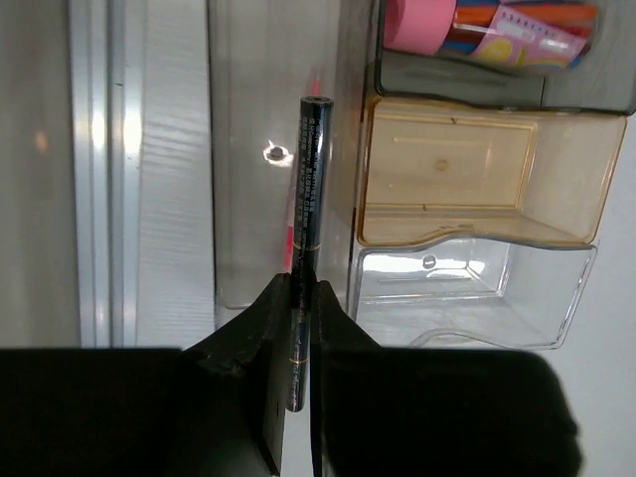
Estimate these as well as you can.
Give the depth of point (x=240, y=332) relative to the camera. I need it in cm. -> about 9.0 cm
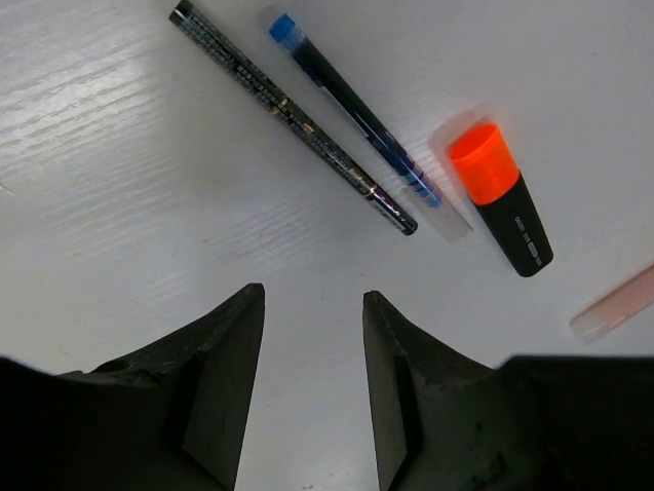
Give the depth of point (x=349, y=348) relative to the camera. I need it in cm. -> about 24.8 cm
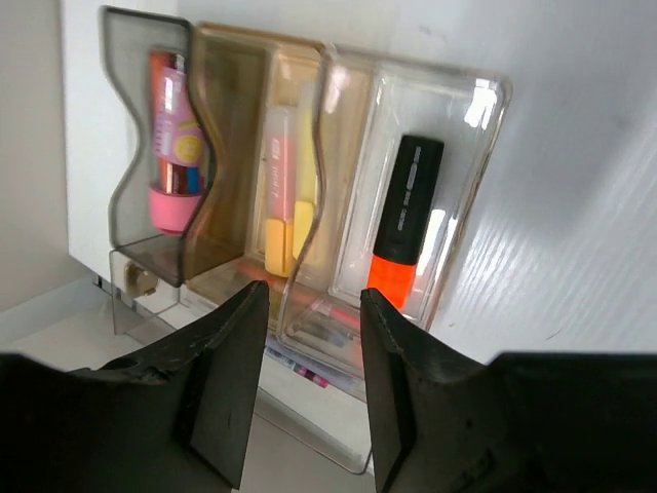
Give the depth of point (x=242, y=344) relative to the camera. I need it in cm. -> about 11.1 cm
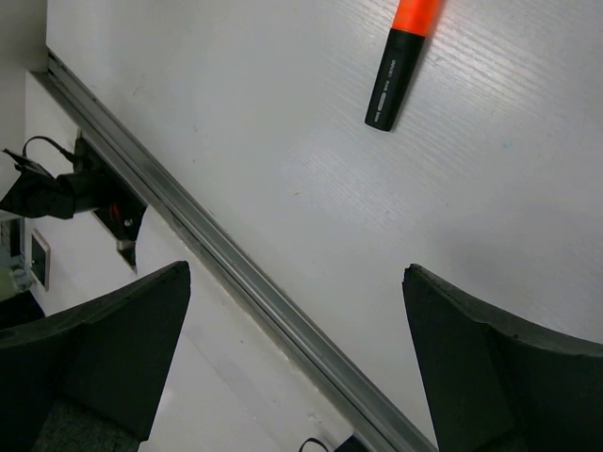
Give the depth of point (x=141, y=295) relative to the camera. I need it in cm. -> about 10.8 cm
